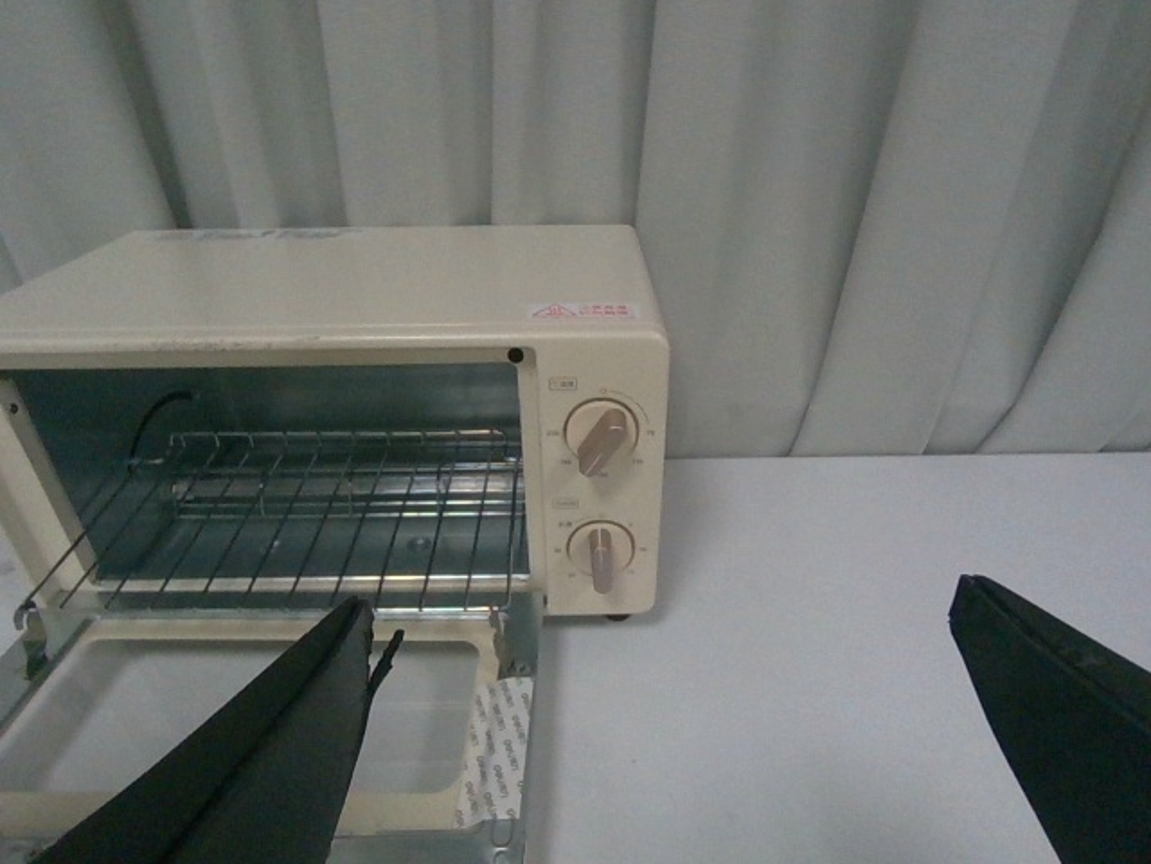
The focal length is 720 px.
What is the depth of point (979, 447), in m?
0.617
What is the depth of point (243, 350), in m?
0.329
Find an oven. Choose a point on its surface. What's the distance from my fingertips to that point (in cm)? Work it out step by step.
Where the fingertips would meet: at (632, 601), depth ≈ 10.0 cm
Oven: at (261, 427), depth ≈ 53.9 cm
Ahead = object depth − fingertip depth = 53.9 − 10.0 = 43.9 cm
Right of the fingertips ≈ -24.6 cm
Down from the fingertips ≈ -3.2 cm
Distance = √(ahead² + right² + down²) = √(43.9² + (-24.6)² + (-3.2)²) = 50.4 cm
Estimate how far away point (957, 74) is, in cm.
41.8
